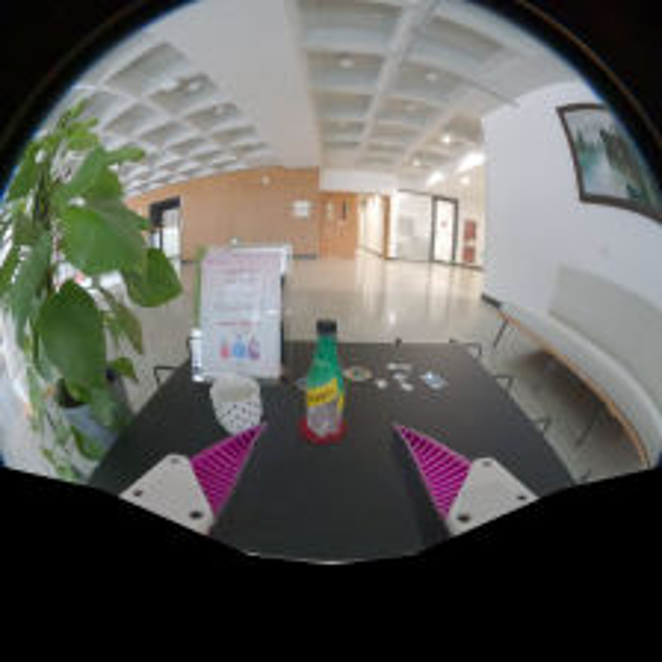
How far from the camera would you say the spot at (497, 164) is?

2.37 m

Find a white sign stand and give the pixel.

(243, 308)

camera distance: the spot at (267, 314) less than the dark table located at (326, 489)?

Nope

